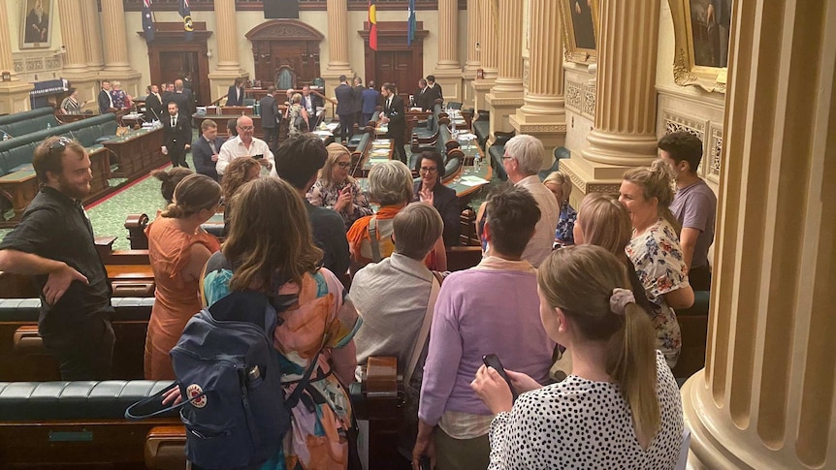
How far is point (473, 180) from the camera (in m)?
7.52
